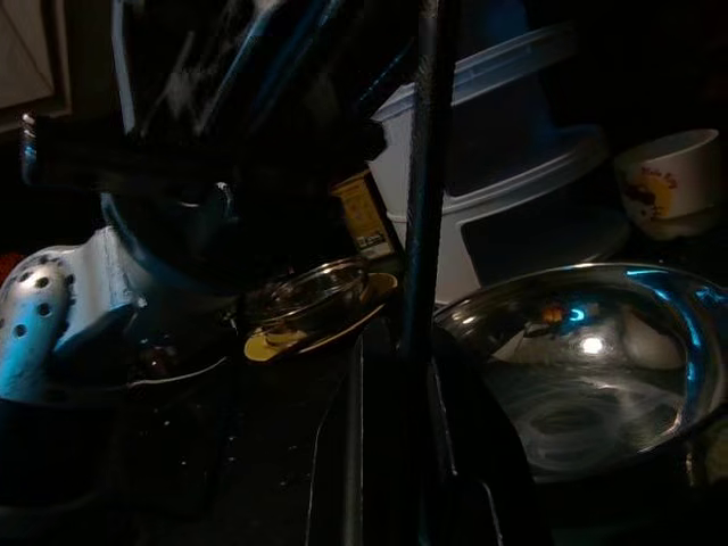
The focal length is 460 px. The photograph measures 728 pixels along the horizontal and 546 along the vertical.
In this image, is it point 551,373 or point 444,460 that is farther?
point 551,373

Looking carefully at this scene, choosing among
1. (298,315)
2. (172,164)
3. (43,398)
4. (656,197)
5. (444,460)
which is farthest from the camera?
(298,315)

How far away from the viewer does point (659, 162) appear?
40.8 cm

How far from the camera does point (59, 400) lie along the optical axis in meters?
0.202

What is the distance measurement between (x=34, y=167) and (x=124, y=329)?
4.53 inches

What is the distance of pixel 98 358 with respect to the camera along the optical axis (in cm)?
20.2

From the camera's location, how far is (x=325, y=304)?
0.548m

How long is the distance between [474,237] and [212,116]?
367mm

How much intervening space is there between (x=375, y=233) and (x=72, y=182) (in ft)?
2.321

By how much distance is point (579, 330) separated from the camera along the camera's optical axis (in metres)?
0.244

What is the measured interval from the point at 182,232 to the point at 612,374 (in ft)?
0.679

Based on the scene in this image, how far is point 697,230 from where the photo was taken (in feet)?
1.368

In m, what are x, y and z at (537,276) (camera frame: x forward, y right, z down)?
(0.267, 0.103, 0.007)

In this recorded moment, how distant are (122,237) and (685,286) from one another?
0.750 feet

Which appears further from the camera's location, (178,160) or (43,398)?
(43,398)

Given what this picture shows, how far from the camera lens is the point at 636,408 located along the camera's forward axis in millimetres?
202

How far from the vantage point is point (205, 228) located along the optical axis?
133 mm

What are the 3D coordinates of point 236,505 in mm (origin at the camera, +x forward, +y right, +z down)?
(328, -90, 174)

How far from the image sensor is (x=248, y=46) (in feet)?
0.293

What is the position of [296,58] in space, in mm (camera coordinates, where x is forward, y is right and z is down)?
(92, -13, -41)

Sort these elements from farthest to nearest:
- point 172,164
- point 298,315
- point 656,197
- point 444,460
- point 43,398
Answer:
point 298,315
point 656,197
point 43,398
point 172,164
point 444,460

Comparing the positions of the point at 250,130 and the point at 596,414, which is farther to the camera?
the point at 596,414
